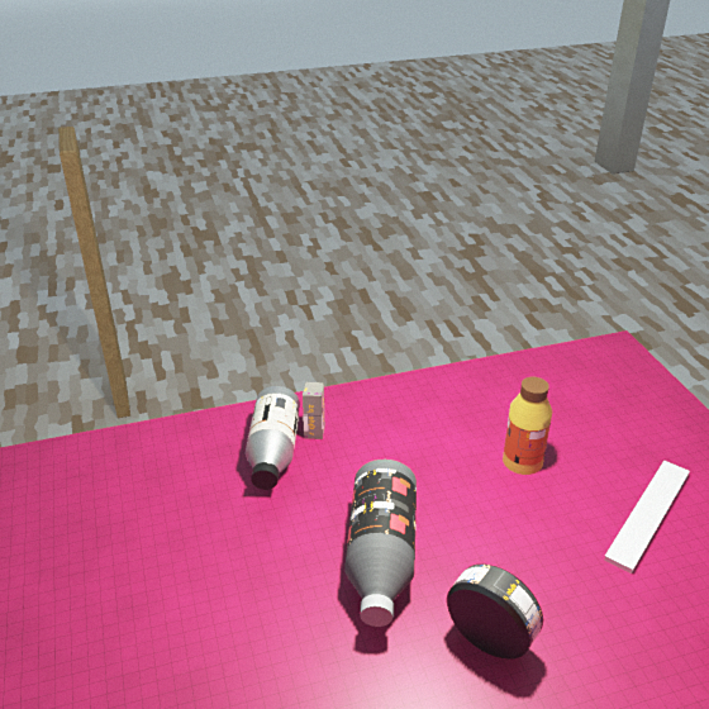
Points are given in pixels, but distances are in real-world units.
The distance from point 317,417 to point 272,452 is 3.4 inches.
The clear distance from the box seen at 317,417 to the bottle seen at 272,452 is 0.3 inches.
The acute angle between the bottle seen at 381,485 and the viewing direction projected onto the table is 4°.
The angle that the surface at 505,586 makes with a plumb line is 80°.
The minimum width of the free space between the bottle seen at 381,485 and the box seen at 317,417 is 4.4 inches.
